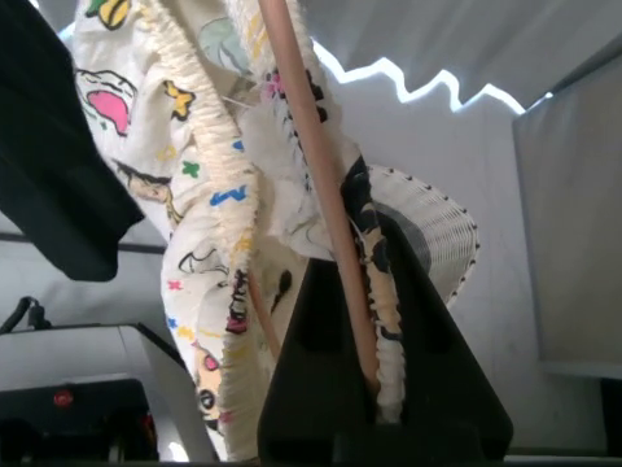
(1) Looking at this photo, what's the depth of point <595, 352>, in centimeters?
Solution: 109.5 cm
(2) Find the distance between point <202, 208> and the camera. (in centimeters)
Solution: 16.3 cm
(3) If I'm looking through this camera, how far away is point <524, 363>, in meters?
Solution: 1.239 m
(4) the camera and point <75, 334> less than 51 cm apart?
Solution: No
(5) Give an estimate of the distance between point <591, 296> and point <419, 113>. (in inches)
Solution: 28.4 in
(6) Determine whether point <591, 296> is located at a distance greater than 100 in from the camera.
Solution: No
